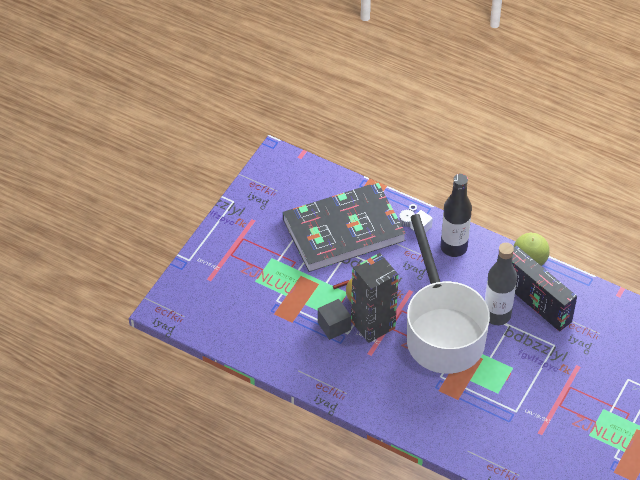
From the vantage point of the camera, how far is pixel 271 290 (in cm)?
389.8

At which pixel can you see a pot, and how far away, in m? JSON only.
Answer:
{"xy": [445, 319], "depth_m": 3.847}

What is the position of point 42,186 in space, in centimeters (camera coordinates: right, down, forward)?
(-75.8, -14.6, 496.0)

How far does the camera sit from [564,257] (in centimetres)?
481.5

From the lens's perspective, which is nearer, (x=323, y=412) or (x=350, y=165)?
(x=323, y=412)

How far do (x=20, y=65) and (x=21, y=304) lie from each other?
847 millimetres

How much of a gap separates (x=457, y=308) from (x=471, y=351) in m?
0.16

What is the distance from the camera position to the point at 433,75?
17.091 feet

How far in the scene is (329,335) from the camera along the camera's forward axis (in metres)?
3.81

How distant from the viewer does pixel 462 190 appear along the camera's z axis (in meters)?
3.79

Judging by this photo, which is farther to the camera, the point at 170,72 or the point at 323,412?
the point at 170,72

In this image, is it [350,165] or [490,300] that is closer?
[490,300]

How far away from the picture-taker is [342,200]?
13.162 ft

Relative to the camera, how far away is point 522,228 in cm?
487.4

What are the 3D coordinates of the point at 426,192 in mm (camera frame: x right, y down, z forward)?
(290, -129, 4948)

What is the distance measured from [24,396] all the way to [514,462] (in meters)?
1.45

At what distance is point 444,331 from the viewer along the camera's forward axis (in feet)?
12.56

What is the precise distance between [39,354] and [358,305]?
3.880ft
